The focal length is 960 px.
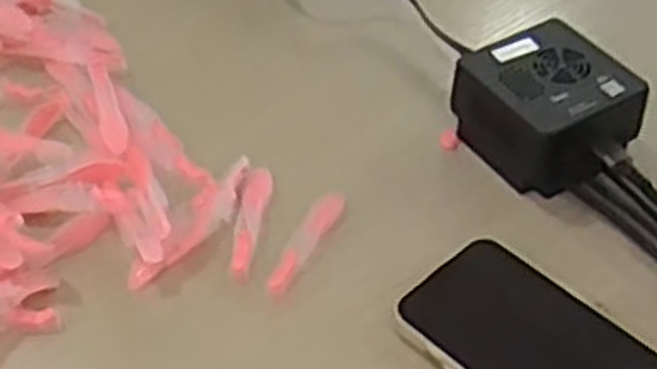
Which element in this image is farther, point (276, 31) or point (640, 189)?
point (276, 31)

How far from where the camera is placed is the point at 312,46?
0.613 metres

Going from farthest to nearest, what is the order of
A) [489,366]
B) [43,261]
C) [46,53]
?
[46,53] > [43,261] > [489,366]

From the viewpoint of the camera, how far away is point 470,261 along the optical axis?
466 mm

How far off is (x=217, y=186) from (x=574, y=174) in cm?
18.9

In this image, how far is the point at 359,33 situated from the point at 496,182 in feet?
0.514

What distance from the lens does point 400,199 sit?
0.508 metres

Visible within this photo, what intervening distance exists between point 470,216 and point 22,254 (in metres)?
0.224

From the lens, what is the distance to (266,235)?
0.492 m

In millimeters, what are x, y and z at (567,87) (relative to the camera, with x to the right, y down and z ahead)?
(123, -50, 499)

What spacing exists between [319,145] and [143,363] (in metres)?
0.170

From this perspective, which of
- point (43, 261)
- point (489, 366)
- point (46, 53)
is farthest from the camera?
point (46, 53)

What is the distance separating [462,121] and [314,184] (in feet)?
0.295

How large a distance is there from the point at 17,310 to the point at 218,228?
10.7 cm

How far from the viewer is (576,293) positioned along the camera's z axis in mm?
456

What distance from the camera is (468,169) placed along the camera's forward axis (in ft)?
1.724

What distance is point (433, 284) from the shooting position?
1.488ft

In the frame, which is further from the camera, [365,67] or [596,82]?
[365,67]

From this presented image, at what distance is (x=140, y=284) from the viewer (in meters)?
0.471

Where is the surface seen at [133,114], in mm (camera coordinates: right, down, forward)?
(-112, -40, 551)

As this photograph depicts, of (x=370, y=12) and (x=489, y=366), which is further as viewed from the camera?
(x=370, y=12)

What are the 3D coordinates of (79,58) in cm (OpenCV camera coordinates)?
(-15.4, -7.8, 59.6)

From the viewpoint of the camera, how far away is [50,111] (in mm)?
552
